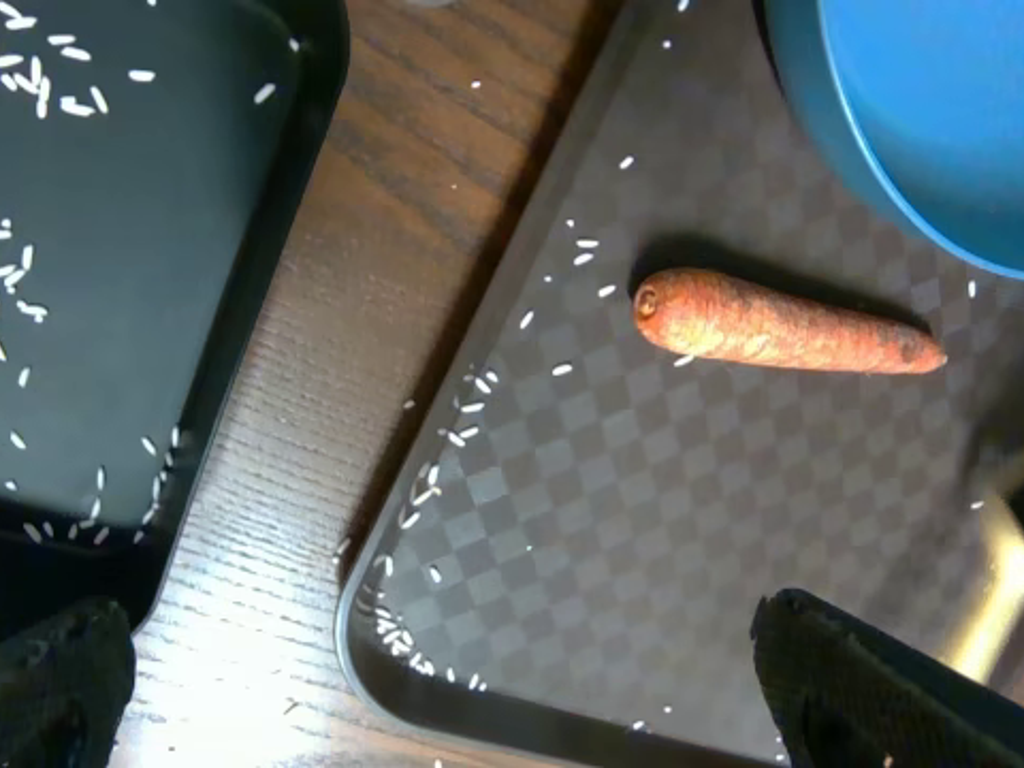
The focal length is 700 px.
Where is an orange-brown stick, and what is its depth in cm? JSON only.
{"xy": [705, 312], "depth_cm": 20.3}
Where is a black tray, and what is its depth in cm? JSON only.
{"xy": [662, 489], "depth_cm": 24.9}
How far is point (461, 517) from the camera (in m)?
0.235
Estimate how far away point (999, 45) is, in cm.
22.6
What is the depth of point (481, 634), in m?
0.250
